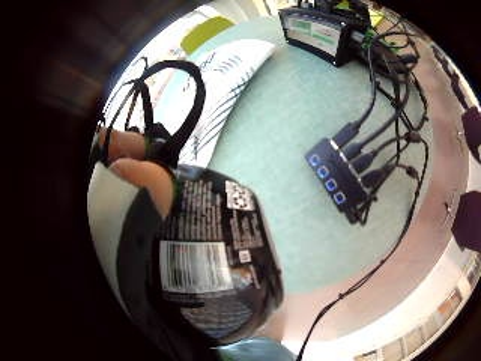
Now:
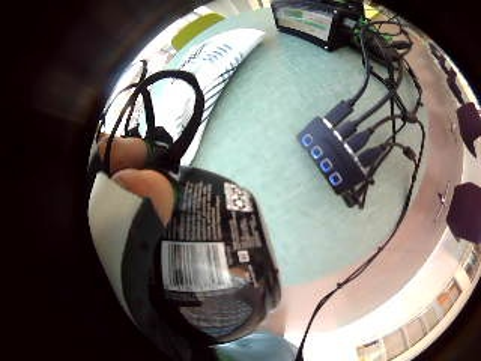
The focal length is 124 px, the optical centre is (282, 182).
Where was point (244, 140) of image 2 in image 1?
[255, 155]
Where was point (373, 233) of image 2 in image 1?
[375, 247]
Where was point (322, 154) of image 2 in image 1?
[328, 174]
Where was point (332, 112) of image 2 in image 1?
[339, 134]
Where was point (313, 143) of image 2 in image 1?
[320, 163]
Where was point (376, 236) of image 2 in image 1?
[378, 250]
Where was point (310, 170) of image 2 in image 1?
[316, 188]
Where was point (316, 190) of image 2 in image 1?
[321, 206]
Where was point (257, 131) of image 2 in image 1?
[268, 148]
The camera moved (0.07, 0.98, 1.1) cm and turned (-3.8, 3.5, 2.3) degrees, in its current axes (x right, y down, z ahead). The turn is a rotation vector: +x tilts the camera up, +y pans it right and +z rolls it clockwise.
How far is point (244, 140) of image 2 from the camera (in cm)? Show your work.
Match in image 1: (255, 155)
Lens distortion: small
Without the rotation = (255, 155) rotated by (3.8, -3.5, -2.3) degrees = (245, 147)
Shift in y = 147 - 140 = 7 px, too small to triangulate
Depth ≈ 16.8 cm
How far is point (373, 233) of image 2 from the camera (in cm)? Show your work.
Match in image 1: (375, 247)
Lens distortion: too large to triangulate
Depth ≈ 16.4 cm
